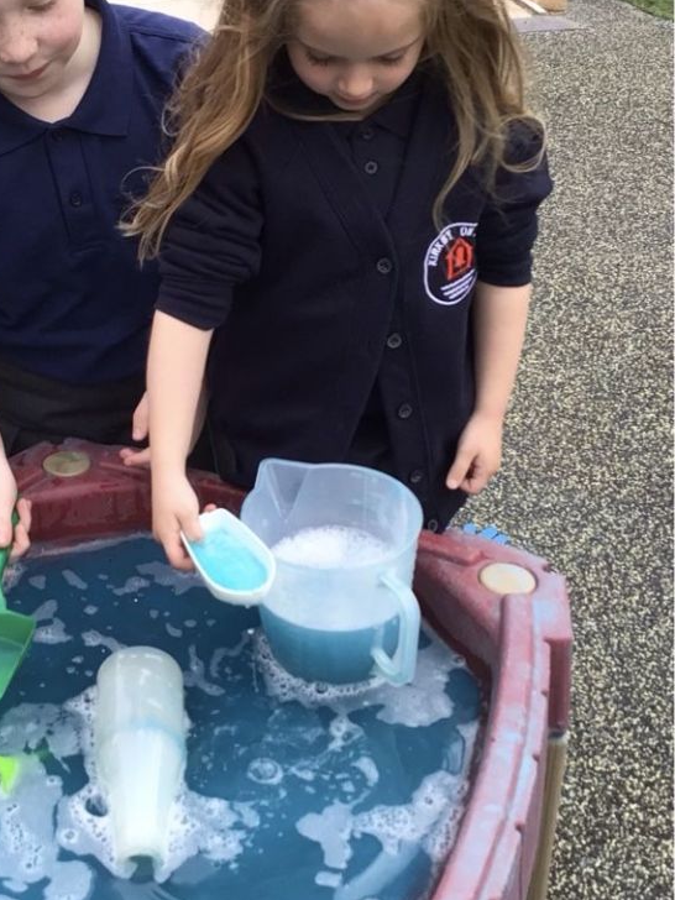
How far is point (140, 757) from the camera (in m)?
1.092
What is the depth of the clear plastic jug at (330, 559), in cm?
112.8
